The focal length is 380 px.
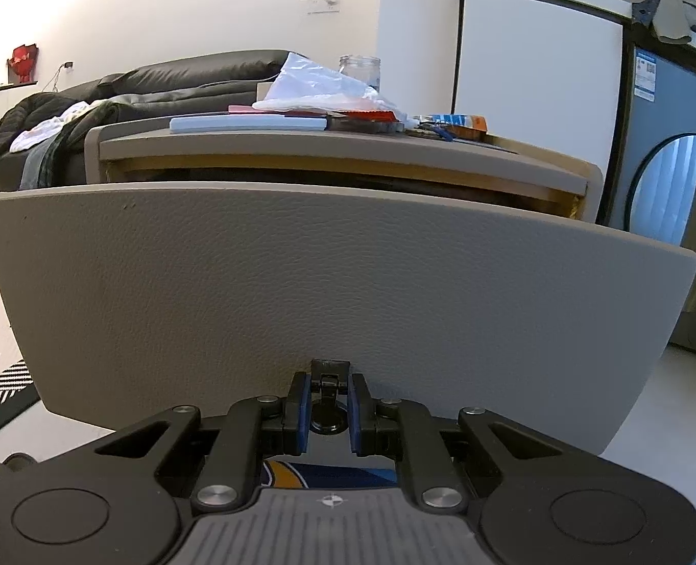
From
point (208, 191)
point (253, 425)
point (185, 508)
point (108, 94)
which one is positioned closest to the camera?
point (185, 508)

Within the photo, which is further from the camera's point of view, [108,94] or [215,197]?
[108,94]

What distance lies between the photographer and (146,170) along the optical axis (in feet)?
0.954

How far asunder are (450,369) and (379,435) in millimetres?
69

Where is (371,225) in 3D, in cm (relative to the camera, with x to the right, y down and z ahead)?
(0.8, -1.9, 12.6)

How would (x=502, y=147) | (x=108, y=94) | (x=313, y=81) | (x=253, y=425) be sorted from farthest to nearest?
(x=108, y=94)
(x=502, y=147)
(x=313, y=81)
(x=253, y=425)

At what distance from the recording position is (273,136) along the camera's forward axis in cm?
25.7

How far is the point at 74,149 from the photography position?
0.857m

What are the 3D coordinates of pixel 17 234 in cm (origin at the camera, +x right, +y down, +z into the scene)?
(-15.1, -2.4, 12.5)

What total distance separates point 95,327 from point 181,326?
47 millimetres

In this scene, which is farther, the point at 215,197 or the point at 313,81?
the point at 313,81

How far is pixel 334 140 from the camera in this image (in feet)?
0.850

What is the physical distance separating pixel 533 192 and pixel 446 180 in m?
0.083

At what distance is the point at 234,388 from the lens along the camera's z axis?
0.154m

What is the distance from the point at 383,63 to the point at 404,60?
0.069 m

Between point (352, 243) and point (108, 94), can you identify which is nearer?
point (352, 243)

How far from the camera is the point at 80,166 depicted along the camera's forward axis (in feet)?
2.820

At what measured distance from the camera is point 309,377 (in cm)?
13.4

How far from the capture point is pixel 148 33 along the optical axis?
6.093 feet

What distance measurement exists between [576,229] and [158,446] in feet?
0.487

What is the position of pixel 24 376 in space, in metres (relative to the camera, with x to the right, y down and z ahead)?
(-0.651, 0.185, 0.542)

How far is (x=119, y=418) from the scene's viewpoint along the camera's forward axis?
16.7 cm

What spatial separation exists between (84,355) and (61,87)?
3.759m
